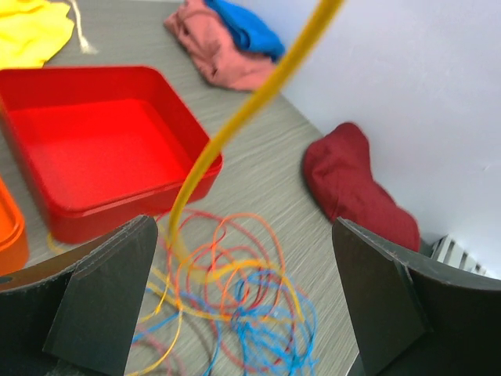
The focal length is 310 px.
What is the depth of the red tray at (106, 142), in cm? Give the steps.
Physical size: about 19.0 cm
Opposite edges: (19, 164), (183, 103)
Size in pixels = sqrt((183 - 19)^2 + (164 - 103)^2) = 175 px
Depth = focal length * physical size / size in pixels = 310 * 19.0 / 175 = 33.7 cm
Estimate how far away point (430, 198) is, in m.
0.570
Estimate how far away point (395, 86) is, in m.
0.539
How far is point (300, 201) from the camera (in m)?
0.463
